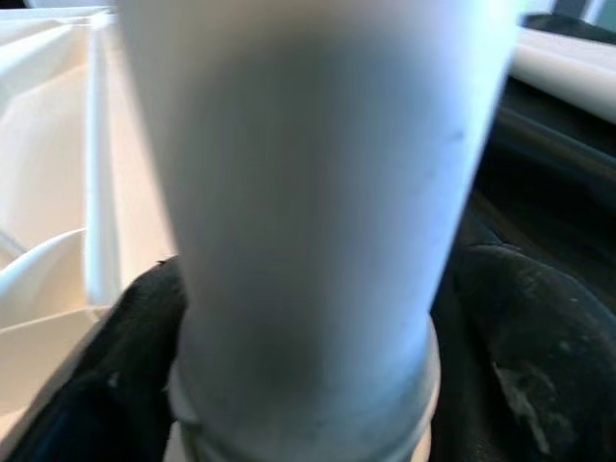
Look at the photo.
Operator: Depth reading at the spot at pixel x=499, y=363? (in cm)
Robot: 6.5
Operator: How far is the spot at pixel x=510, y=364 from where the picture was taken? (in cm)
Robot: 6.4
Operator: What is the distance between the spot at pixel x=188, y=324 and the spot at pixel x=187, y=318, measured point to point? (in cm)
Robot: 0.1
Operator: How far does the spot at pixel x=308, y=179 lie from the point of view of this shot? (in cm)
Robot: 5.4
Operator: What distance is there between the spot at pixel x=510, y=364 and the spot at pixel x=135, y=326? (in cm)
Robot: 6.1
Operator: Please tell me the depth of the spot at pixel x=187, y=318 as seen from the camera. (in cm)
Robot: 6.3
Operator: What depth does the camera see the spot at pixel x=135, y=326 at? (in cm)
Robot: 6.1
